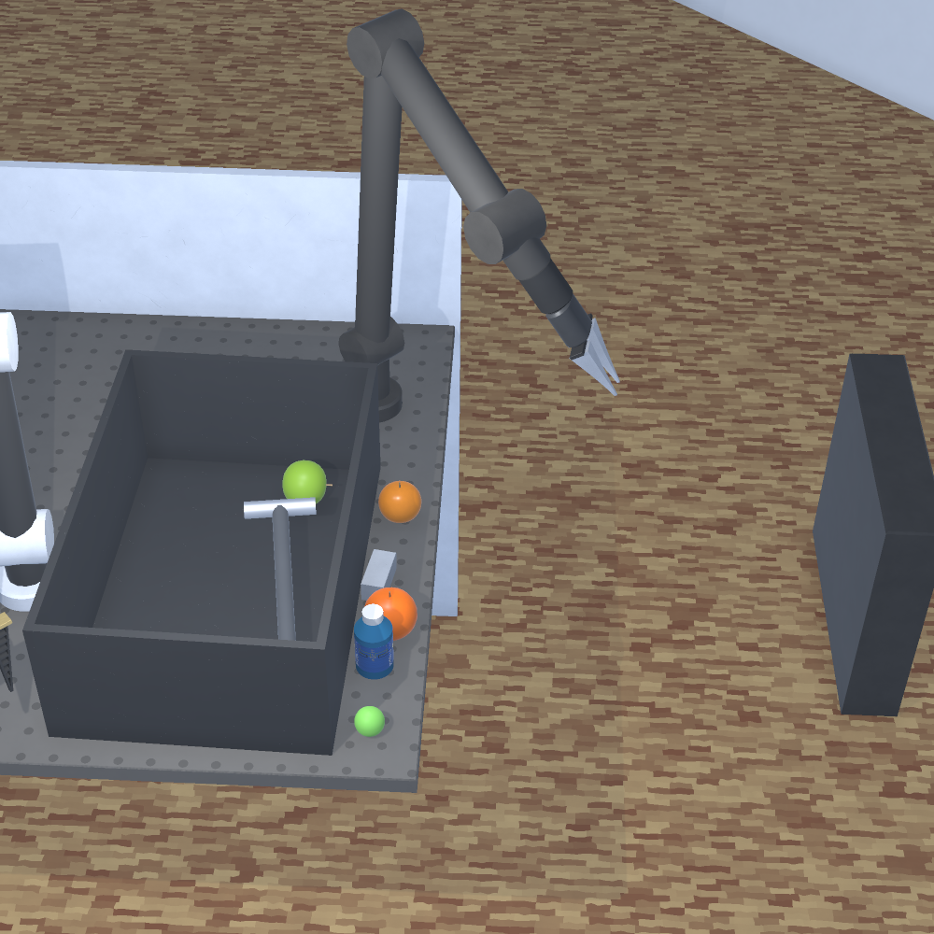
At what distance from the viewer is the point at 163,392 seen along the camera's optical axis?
2.676 meters

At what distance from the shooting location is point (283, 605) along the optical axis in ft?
7.968

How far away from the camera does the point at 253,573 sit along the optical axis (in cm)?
257.8

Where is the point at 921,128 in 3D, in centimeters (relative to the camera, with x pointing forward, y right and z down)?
(510.6, 138.9, -103.5)

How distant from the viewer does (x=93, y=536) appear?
2470 millimetres

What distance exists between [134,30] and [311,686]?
3.827m

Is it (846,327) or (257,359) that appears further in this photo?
(846,327)

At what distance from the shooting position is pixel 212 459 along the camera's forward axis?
2765 millimetres

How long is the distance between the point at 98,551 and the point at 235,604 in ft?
0.720

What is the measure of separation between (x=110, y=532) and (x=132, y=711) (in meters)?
0.371

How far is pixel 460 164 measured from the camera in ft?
7.347

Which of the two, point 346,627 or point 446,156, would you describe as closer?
point 446,156

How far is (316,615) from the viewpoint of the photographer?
2514mm

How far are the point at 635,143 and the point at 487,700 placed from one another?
2.222 metres

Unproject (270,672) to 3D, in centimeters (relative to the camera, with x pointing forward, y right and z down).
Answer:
(221.4, -26.1, 27.3)

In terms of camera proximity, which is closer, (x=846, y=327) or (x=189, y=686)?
(x=189, y=686)

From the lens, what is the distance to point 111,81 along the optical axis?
17.274 feet

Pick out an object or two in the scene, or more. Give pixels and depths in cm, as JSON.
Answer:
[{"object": "bottle", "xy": [374, 643], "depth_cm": 237.4}, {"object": "ball", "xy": [369, 721], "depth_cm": 231.9}]
